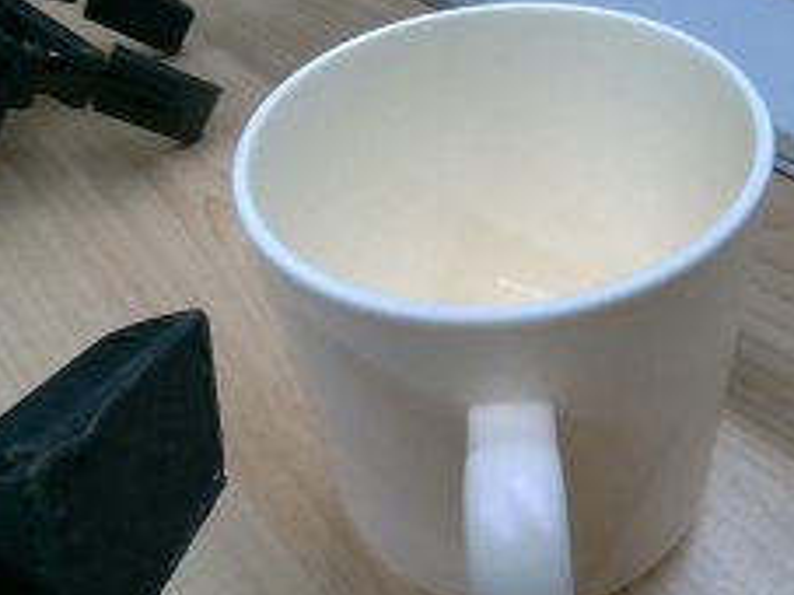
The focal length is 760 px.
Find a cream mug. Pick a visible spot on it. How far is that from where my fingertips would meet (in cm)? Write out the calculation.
Where the fingertips would meet: at (538, 369), depth ≈ 11.2 cm
Cream mug: at (501, 169), depth ≈ 16.6 cm
Forward = object depth - fingertip depth = 16.6 - 11.2 = 5.4 cm
Right of the fingertips ≈ -0.4 cm
Down from the fingertips ≈ -4.0 cm
Straight-line distance = √(forward² + right² + down²) = √(5.4² + (-0.4)² + (-4.0)²) = 6.7 cm
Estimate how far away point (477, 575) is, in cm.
8.5
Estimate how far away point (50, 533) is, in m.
0.06
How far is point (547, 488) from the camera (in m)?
0.09
